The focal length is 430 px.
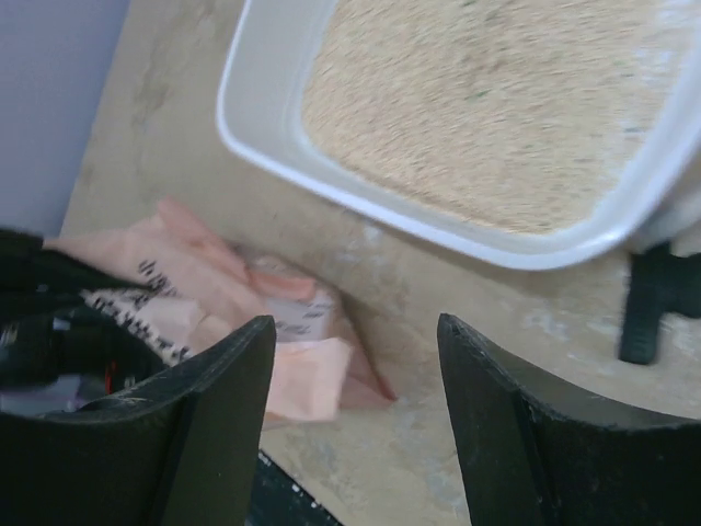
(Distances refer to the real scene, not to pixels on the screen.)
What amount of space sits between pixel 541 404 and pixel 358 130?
0.350m

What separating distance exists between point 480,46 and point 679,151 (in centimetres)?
18.6

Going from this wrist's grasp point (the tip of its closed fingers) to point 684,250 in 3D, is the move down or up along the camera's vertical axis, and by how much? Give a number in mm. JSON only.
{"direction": "up", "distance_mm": 30}

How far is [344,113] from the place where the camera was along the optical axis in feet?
1.311

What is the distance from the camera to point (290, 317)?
0.292 m

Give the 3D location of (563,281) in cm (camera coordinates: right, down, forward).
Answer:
(13.9, 0.8, 29.2)

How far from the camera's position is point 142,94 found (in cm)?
61.0

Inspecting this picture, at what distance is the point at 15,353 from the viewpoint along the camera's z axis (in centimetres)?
45.8

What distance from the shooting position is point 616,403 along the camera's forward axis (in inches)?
2.89

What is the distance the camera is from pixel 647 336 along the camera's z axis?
0.847 feet

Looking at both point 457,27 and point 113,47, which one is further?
point 113,47

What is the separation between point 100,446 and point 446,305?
0.301m

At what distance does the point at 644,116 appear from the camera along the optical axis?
0.897 feet

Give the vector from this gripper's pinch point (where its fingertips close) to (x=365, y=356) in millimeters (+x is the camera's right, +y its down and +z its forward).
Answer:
(6, 54, 208)

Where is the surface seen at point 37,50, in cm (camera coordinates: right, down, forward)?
(-47.1, -32.0, 62.4)

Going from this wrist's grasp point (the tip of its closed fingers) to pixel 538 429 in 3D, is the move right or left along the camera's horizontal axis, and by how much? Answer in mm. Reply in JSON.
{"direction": "right", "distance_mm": 29}

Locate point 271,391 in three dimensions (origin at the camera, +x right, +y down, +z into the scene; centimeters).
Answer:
(-4.7, 6.5, 23.1)

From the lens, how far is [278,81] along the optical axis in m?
0.417

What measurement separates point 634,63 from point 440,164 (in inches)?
5.57

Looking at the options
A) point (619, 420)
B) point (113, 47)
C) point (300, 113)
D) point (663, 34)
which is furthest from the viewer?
point (113, 47)

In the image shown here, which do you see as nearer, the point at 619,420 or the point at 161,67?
the point at 619,420

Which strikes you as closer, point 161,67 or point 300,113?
point 300,113

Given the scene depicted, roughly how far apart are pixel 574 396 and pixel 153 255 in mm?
325

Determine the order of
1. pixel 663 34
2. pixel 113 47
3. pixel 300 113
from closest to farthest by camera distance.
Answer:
1. pixel 663 34
2. pixel 300 113
3. pixel 113 47

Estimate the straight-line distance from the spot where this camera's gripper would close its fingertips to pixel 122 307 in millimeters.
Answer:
181

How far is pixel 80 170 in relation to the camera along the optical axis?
0.690 meters

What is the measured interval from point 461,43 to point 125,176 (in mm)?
499
